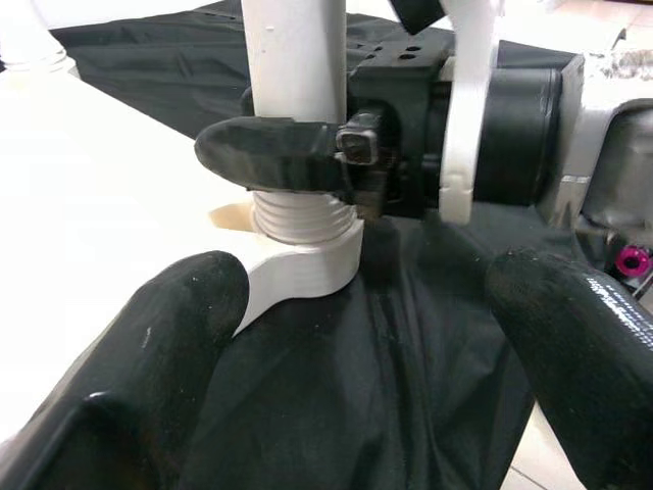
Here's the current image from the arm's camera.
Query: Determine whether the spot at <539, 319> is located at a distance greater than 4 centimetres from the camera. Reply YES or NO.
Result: YES.
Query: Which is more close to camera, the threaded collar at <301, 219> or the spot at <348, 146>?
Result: The spot at <348, 146>.
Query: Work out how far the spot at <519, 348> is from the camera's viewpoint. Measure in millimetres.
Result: About 86 millimetres.
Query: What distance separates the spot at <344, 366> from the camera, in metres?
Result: About 0.181 metres.
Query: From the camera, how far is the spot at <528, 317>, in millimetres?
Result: About 82 millimetres.
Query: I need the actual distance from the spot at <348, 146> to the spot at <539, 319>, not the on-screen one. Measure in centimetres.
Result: About 7.0 centimetres.
